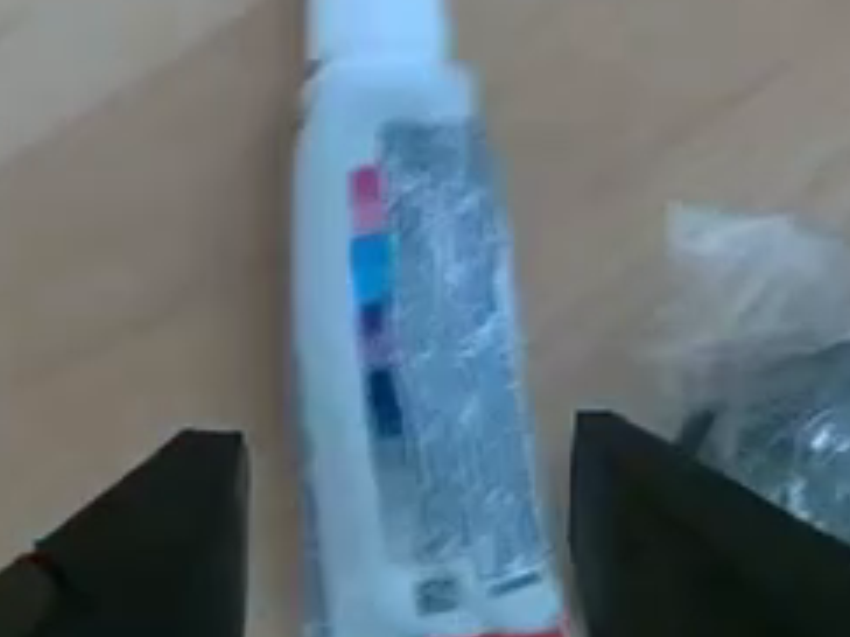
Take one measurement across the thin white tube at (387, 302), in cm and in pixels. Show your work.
Physical size: about 2.8 cm
Endpoints: (293, 311), (516, 291)
Size in pixels = sqrt((516 - 293)^2 + (311 - 291)^2) = 224 px
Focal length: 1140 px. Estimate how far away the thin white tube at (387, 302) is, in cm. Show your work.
Depth = focal length * physical size / size in pixels = 1140 * 2.8 / 224 = 14.2 cm
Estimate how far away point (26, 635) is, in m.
0.063
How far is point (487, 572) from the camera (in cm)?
13.8
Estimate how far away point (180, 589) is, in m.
0.071
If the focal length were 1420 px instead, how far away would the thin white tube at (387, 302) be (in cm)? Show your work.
Depth = focal length * physical size / size in pixels = 1420 * 2.8 / 224 = 17.7 cm
